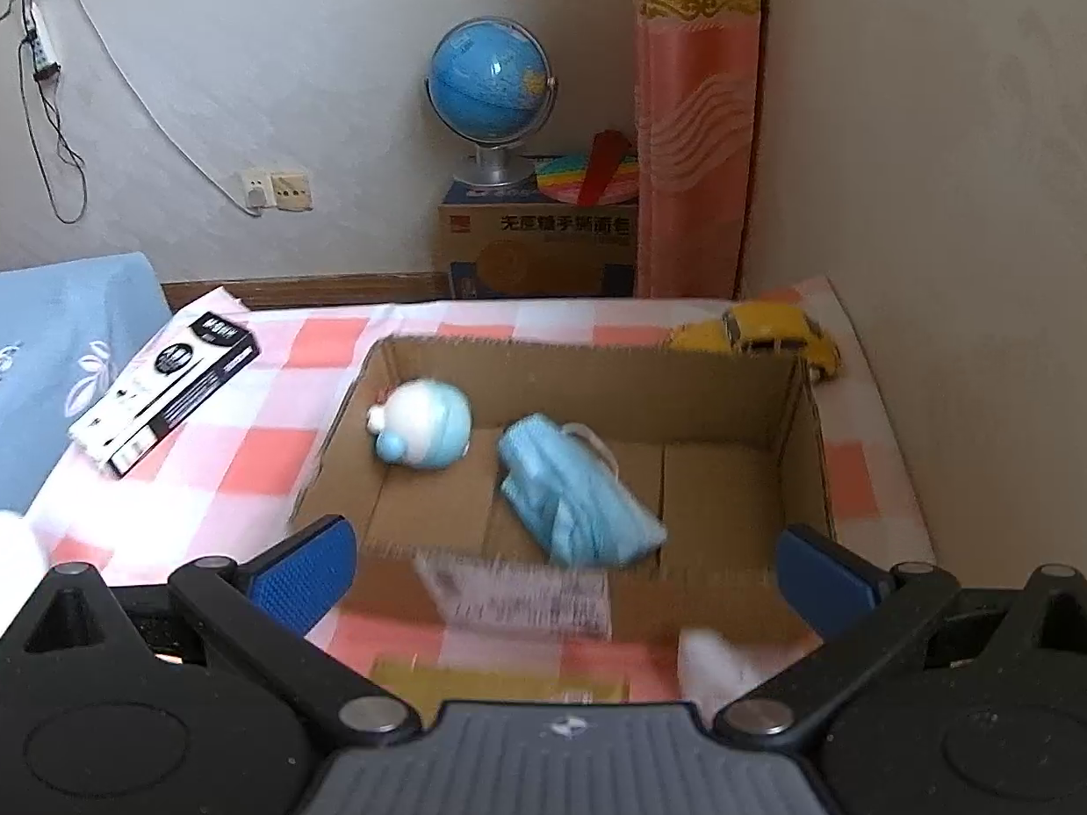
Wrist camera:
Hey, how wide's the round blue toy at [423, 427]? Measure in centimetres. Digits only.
5.5
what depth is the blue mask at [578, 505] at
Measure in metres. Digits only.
0.302
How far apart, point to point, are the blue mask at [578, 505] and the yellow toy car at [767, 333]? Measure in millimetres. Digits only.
170
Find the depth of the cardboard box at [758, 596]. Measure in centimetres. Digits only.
23.3
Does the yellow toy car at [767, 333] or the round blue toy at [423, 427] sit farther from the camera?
yellow toy car
